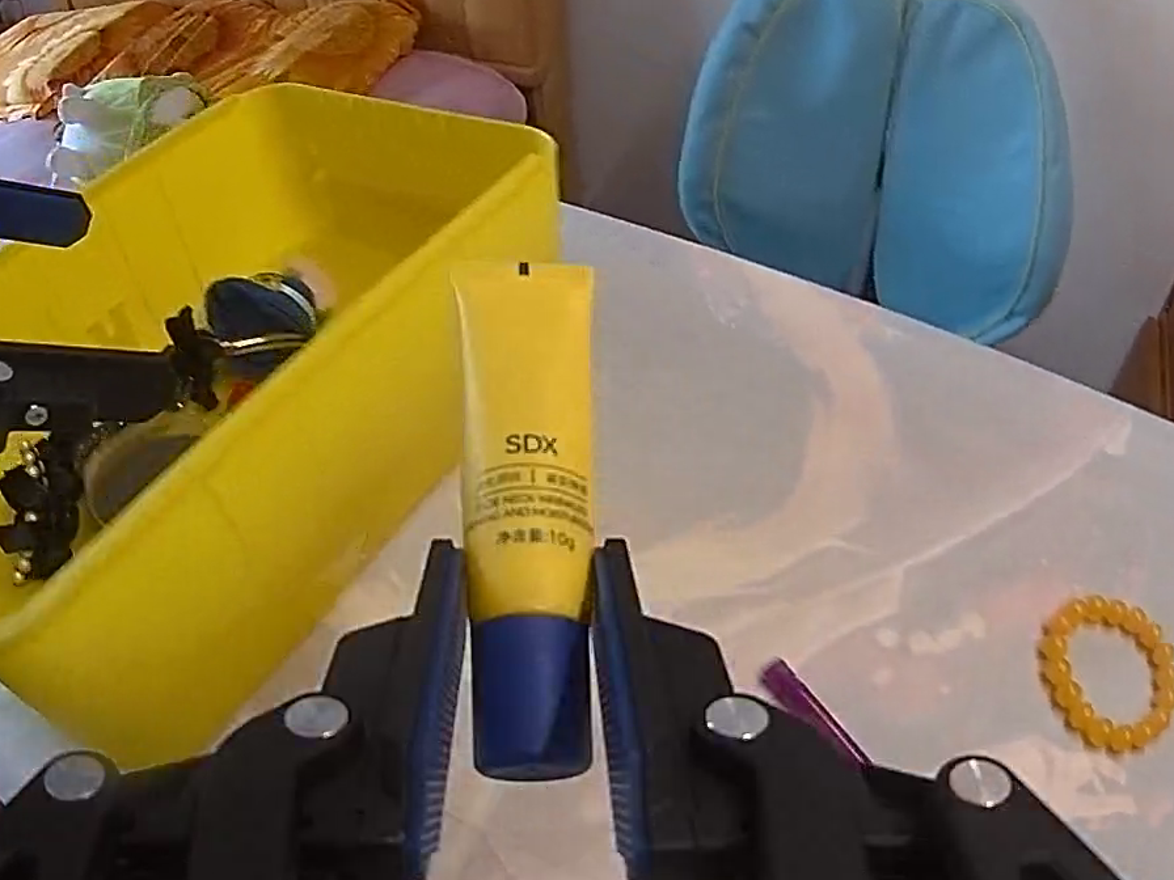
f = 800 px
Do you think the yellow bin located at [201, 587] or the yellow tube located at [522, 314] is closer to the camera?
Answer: It looks like the yellow tube is nearer.
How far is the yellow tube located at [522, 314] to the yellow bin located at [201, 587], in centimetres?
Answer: Roughly 17.3 centimetres.
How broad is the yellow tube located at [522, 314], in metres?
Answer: About 0.021 metres, judging by the image.
